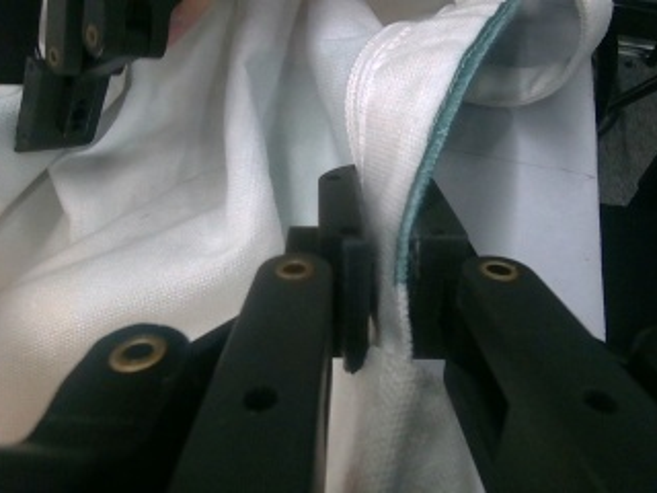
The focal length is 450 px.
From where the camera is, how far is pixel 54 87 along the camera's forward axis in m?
0.14

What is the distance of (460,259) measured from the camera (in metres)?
0.09

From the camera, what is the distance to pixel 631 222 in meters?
0.29

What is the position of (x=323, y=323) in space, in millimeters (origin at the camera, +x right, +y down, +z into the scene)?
(-1, 12, 69)

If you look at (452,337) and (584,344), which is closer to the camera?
(584,344)

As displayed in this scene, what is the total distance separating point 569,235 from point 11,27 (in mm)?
223

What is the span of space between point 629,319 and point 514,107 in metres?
0.15

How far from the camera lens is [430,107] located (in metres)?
0.10

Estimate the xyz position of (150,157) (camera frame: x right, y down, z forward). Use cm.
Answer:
(-7.6, -3.8, 19.1)

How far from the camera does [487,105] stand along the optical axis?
0.674 ft

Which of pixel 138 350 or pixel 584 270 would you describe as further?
pixel 584 270

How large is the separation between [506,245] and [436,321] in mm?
102

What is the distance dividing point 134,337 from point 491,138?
0.596ft

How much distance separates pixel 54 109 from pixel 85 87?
0.045ft

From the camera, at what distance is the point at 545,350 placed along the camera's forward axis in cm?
6.2

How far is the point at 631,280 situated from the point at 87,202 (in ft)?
0.99

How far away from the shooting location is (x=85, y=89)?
0.474ft

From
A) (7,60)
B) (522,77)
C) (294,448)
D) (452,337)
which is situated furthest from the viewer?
(522,77)

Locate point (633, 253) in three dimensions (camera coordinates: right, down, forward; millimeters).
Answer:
(196, 5, 279)

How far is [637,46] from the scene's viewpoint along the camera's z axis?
104.2 centimetres

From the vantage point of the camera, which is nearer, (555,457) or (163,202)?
(555,457)

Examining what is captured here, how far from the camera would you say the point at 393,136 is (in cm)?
10.5

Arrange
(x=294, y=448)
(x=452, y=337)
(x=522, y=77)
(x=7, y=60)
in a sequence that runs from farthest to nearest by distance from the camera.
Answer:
(x=522, y=77)
(x=7, y=60)
(x=452, y=337)
(x=294, y=448)
